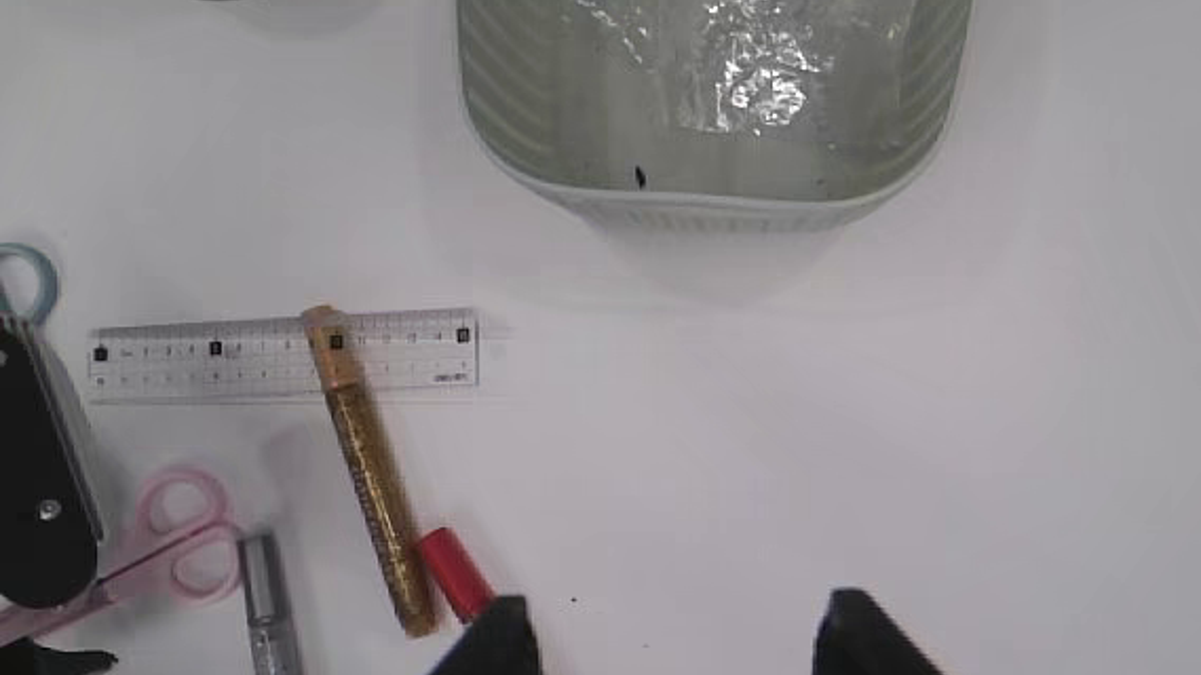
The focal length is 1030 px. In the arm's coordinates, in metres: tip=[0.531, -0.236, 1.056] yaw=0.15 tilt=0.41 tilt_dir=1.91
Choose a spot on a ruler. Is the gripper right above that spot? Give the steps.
Ruler: at (203, 361)
Spot straight below the gripper: (716, 456)
Gap right in the image ≈ -0.200 m
Gap up in the image ≈ 0.037 m
Image right, in the arm's axes = (cos(yaw), sin(yaw)) = (cos(0.15), sin(0.15)) = (0.989, 0.149)
Image up, in the arm's axes = (-sin(yaw), cos(yaw)) = (-0.149, 0.989)
Move = gap right · image right + gap up · image up = -0.200 · (0.989, 0.149) + 0.037 · (-0.149, 0.989) = (-0.203, 0.007) m
New position = tip + move = (0.531, -0.236) + (-0.203, 0.007) = (0.328, -0.229) m
Length of the move = √((-0.203)² + 0.007²) = 0.203 m
Lined up (within 0.02 m)? 0.203 ≥ 0.02, so no
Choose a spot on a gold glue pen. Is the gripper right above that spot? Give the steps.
Gold glue pen: at (359, 429)
Spot straight below the gripper: (716, 456)
Gap right in the image ≈ -0.133 m
Gap up in the image ≈ 0.011 m
Image right, in the arm's axes = (cos(yaw), sin(yaw)) = (cos(0.15), sin(0.15)) = (0.989, 0.149)
Image up, in the arm's axes = (-sin(yaw), cos(yaw)) = (-0.149, 0.989)
Move = gap right · image right + gap up · image up = -0.133 · (0.989, 0.149) + 0.011 · (-0.149, 0.989) = (-0.133, -0.009) m
New position = tip + move = (0.531, -0.236) + (-0.133, -0.009) = (0.398, -0.245) m
Length of the move = √((-0.133)² + (-0.009)²) = 0.133 m
Lined up (within 0.02 m)? 0.133 ≥ 0.02, so no
